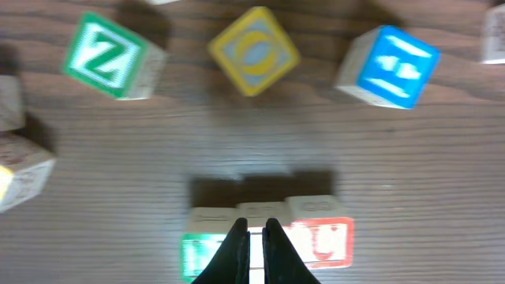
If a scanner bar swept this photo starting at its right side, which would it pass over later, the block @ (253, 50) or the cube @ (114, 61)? the cube
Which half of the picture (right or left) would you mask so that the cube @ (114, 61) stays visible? right
